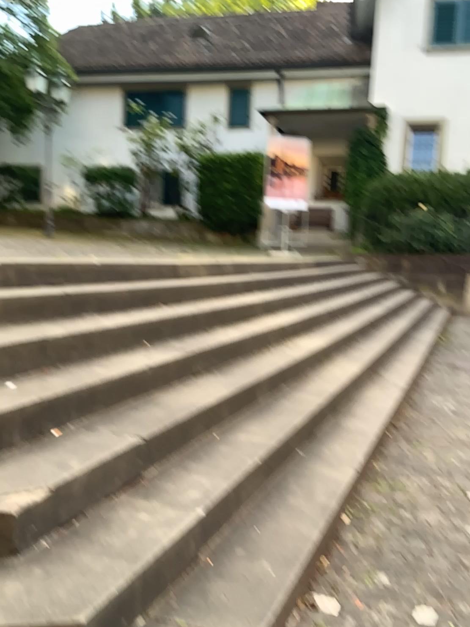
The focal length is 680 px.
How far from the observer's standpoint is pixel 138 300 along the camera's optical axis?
4606mm

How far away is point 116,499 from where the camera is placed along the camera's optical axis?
231 centimetres

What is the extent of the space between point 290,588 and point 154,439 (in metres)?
0.90

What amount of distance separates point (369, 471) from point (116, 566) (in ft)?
7.16

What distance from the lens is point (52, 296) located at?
3837 millimetres

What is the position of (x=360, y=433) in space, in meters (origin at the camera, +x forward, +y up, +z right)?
(4.17, -0.74, 0.77)

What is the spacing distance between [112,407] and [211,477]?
20.5 inches

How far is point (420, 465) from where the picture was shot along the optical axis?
4.25 m

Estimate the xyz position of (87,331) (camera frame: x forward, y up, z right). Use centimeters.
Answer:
(359, -10, -78)

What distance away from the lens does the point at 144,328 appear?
408cm

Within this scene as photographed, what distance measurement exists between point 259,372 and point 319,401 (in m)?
0.43

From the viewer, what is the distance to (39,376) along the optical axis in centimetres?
288

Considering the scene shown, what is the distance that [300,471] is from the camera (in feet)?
10.5

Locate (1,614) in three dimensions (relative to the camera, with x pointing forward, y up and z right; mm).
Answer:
(1691, -761, -590)

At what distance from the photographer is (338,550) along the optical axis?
2.66 metres

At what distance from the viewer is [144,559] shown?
203 centimetres
